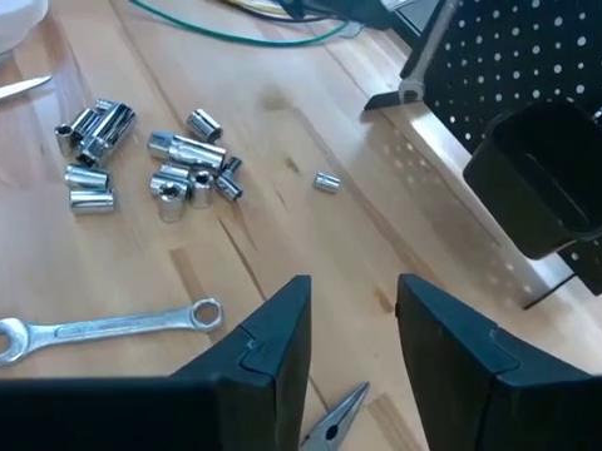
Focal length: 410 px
depth of point (390, 218)
Roughly is fine. Approximately 36 cm.
Can you tell me whether point (167, 249) or point (48, 25) is closer to the camera? Looks like point (167, 249).
What's the spatial distance between point (48, 25) and point (390, 218)? Roughly is fine. Approximately 36 cm.
